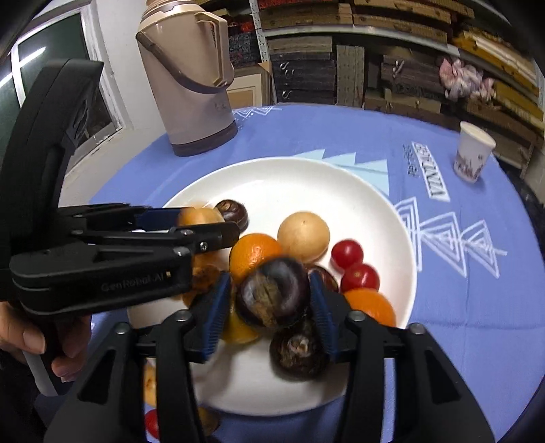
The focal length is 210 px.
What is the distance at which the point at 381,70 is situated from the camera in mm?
782

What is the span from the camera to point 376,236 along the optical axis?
0.176m

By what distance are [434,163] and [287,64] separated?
1139 millimetres

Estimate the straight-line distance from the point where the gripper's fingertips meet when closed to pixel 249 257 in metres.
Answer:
0.023

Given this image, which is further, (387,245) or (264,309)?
(387,245)

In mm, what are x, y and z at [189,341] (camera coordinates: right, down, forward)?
(-30, 43, 65)

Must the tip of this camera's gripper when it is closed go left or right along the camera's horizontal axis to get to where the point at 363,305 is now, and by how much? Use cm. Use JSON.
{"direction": "right", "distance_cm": 4.9}

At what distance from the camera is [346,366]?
0.104 metres

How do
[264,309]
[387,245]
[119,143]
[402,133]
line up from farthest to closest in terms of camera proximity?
1. [119,143]
2. [402,133]
3. [387,245]
4. [264,309]

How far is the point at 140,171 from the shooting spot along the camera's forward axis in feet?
1.288

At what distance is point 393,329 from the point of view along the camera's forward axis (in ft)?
0.226

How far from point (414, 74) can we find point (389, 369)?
4.190ft

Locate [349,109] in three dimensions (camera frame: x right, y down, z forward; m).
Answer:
(0.200, -0.287, 0.441)

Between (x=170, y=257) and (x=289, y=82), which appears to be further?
(x=289, y=82)

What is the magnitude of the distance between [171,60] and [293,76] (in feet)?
3.473

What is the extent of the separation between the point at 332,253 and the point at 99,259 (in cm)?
15.7

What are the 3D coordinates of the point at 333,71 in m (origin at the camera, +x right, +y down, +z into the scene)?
(0.366, -0.880, 0.922)

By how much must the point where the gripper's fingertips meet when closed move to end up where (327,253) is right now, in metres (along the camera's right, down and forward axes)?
(0.052, -0.010, 0.054)

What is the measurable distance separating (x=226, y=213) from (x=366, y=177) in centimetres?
19.2

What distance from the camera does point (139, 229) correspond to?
141mm

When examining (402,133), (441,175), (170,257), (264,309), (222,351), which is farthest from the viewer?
(402,133)

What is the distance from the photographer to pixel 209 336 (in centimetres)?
7.0

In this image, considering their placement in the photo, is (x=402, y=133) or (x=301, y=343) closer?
(x=301, y=343)

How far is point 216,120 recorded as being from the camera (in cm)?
36.9

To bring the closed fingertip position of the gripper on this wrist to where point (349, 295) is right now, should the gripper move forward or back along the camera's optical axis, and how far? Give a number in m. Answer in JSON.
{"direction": "back", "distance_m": 0.022}

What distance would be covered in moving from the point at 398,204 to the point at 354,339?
0.681 ft

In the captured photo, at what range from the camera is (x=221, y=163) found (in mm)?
341
